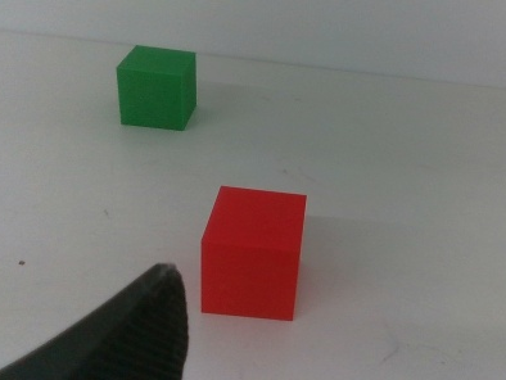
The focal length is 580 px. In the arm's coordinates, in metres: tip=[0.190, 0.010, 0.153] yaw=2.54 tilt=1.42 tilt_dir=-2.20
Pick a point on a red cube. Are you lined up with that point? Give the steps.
Red cube: at (254, 253)
Where the gripper would land, going straight down: below the image
Gap right in the image: about -0.031 m
Gap up in the image: about 0.146 m
Image right, in the arm's axes = (cos(yaw), sin(yaw)) = (cos(2.54), sin(2.54)) = (-0.824, 0.566)
Image up, in the arm's axes = (-sin(yaw), cos(yaw)) = (-0.566, -0.824)
Move = gap right * image right + gap up * image up = -0.031 * (-0.824, 0.566) + 0.146 * (-0.566, -0.824) = (-0.057, -0.138) m
Target = tip + move = (0.190, 0.010) + (-0.057, -0.138) = (0.133, -0.128) m
Distance to move = sqrt((-0.057)^2 + (-0.138)^2) = 0.149 m
Lined up (within 0.02 m)? 0.149 >= 0.02, so no
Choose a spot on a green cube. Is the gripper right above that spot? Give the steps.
Green cube: at (157, 85)
Where the gripper would land, going straight down: below the image
Gap right in the image: about -0.135 m
Gap up in the image: about 0.349 m
Image right, in the arm's axes = (cos(yaw), sin(yaw)) = (cos(2.54), sin(2.54)) = (-0.824, 0.566)
Image up, in the arm's axes = (-sin(yaw), cos(yaw)) = (-0.566, -0.824)
Move = gap right * image right + gap up * image up = -0.135 * (-0.824, 0.566) + 0.349 * (-0.566, -0.824) = (-0.086, -0.364) m
Target = tip + move = (0.190, 0.010) + (-0.086, -0.364) = (0.104, -0.354) m
Distance to move = sqrt((-0.086)^2 + (-0.364)^2) = 0.374 m
Lined up (within 0.02 m)? 0.374 >= 0.02, so no
